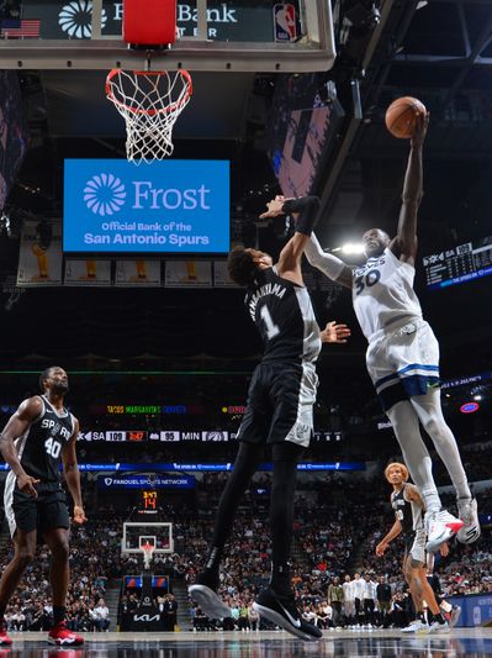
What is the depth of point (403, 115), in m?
4.648
